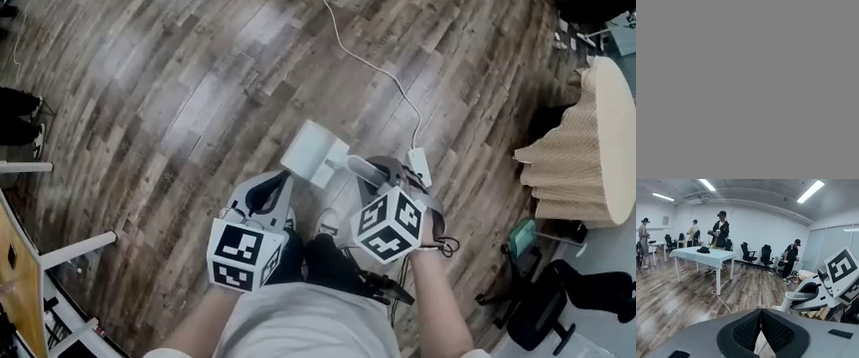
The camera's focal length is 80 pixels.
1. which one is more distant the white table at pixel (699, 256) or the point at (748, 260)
The point at (748, 260).
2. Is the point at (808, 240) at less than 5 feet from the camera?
Nope.
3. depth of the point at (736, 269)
9.7 feet.
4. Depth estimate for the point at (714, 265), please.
4.0 feet.
